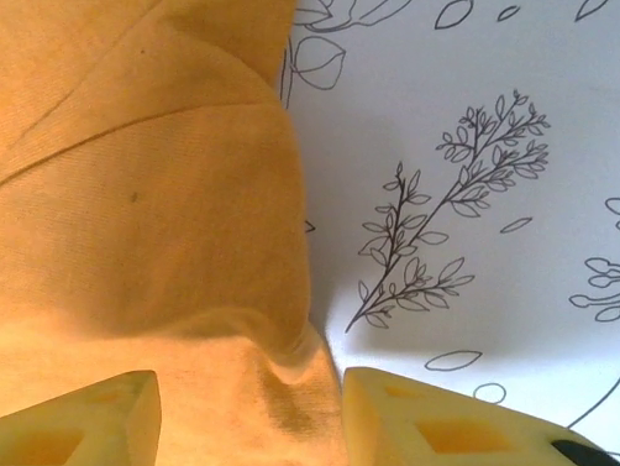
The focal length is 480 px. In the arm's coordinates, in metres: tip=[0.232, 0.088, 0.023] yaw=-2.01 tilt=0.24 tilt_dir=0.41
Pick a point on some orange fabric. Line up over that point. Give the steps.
Orange fabric: pixel (75, 183)
Where the gripper would land: (260, 358)
Gap right in the image ≈ -0.038 m
Gap up in the image ≈ 0.037 m
Image right, in the arm's axes = (cos(yaw), sin(yaw)) = (cos(-2.01), sin(-2.01)) = (-0.425, -0.905)
Image up, in the arm's axes = (-sin(yaw), cos(yaw)) = (0.905, -0.425)
Move = gap right × image right + gap up × image up = -0.038 × (-0.425, -0.905) + 0.037 × (0.905, -0.425) = (0.050, 0.019) m
Goal = tip + move = (0.232, 0.088) + (0.050, 0.019) = (0.282, 0.107) m
Distance to move = √(0.050² + 0.019²) = 0.053 m
Lined up to begin with (within 0.02 m)? 0.053 ≥ 0.02, so no
